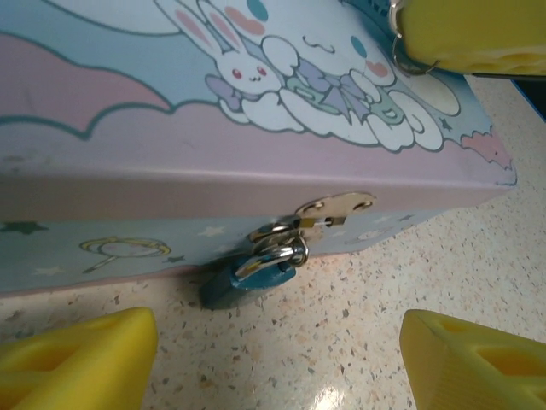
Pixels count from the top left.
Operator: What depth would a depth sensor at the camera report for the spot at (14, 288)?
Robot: The depth is 0.086 metres.
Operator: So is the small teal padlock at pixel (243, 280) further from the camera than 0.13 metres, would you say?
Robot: nope
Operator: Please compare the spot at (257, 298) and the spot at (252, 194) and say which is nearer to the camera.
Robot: The nearer one is the spot at (252, 194).
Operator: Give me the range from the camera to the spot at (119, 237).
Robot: Approximately 0.072 metres.
